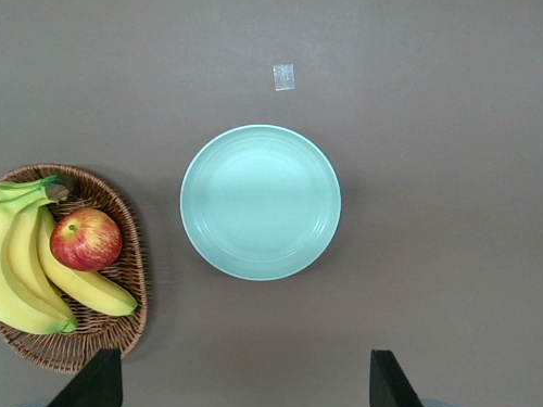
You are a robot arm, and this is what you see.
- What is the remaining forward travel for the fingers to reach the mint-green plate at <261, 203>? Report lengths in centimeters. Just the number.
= 37.9
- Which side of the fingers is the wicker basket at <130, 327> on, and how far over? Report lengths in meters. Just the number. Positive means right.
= -0.179
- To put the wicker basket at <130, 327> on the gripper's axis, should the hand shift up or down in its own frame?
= down
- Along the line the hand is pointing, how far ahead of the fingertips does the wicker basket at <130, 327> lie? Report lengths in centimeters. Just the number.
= 37.9
